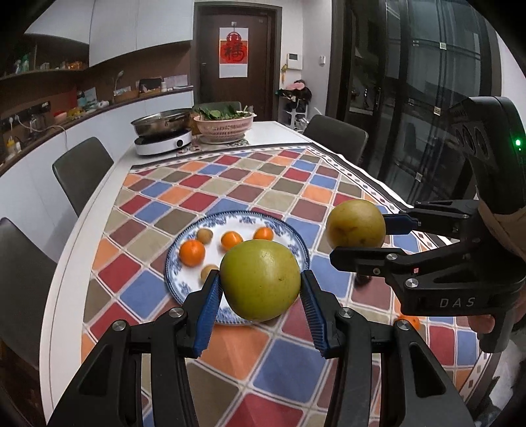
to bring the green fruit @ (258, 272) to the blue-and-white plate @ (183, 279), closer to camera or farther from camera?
Farther

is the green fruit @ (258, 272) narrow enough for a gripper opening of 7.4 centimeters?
Yes

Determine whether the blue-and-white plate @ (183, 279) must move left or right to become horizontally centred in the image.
Right

